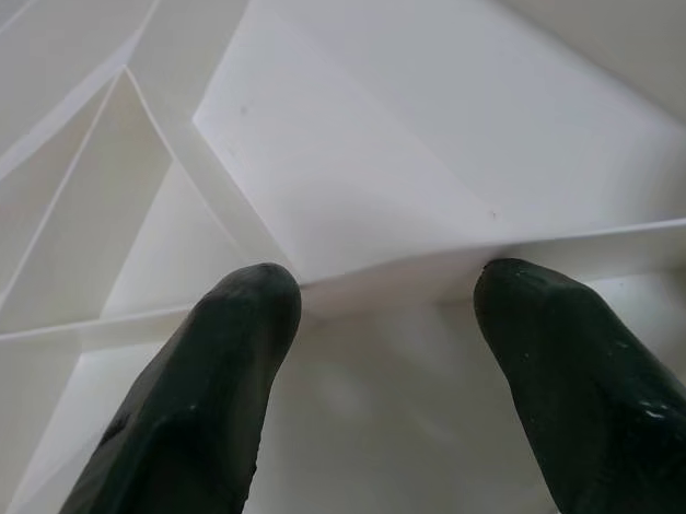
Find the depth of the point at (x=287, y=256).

Estimated at 14.5 centimeters.

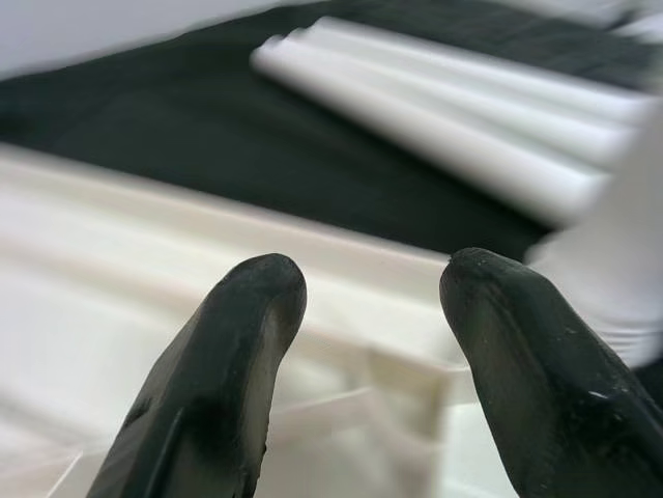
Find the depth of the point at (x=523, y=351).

Estimated at 6.4 centimeters.

